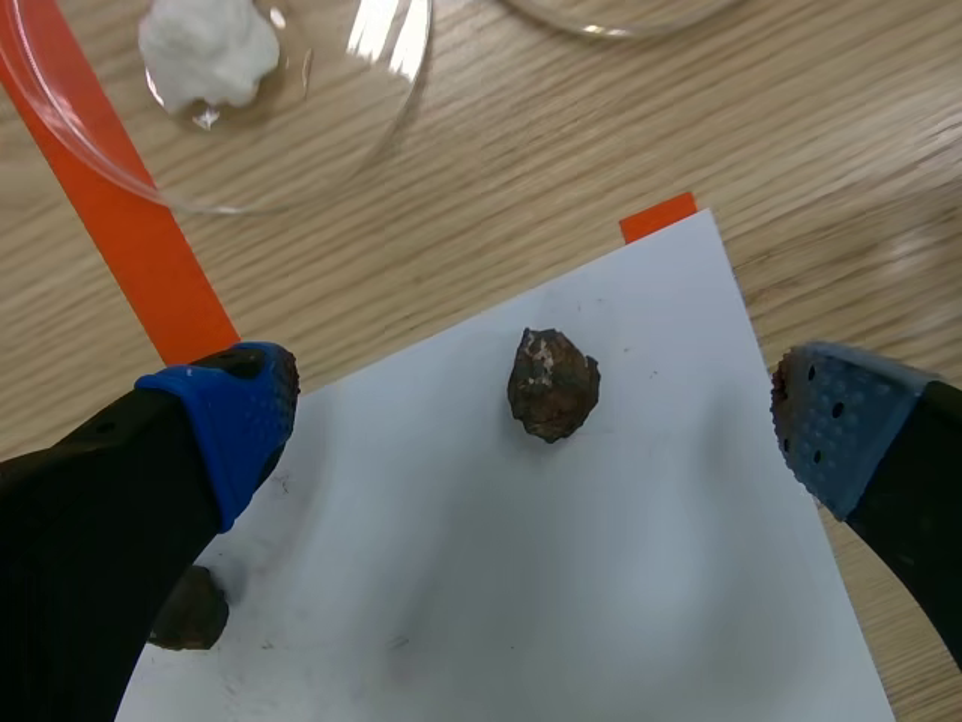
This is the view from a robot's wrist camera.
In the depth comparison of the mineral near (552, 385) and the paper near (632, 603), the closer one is the mineral.
